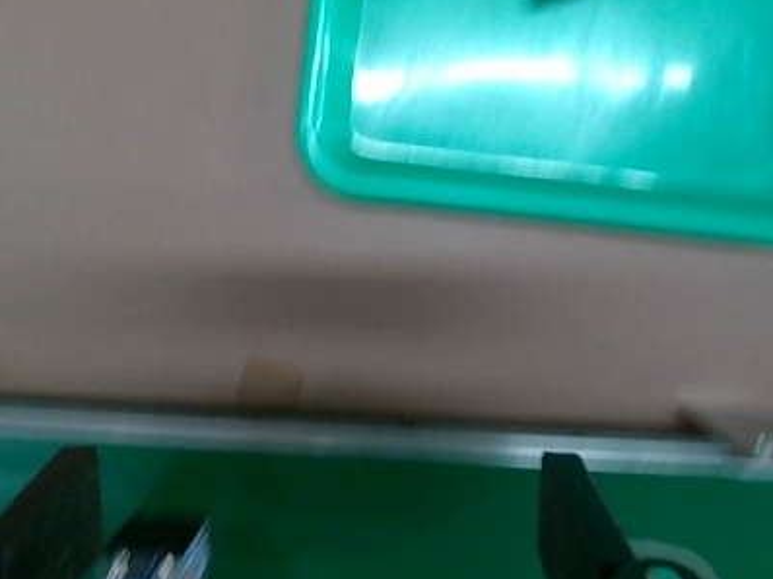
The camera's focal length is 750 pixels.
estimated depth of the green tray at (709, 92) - 33.9 cm.
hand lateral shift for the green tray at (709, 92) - Right 16.4 cm.
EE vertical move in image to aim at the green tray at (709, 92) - Up.
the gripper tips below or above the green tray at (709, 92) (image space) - Below.
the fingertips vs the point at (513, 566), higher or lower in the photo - Higher.
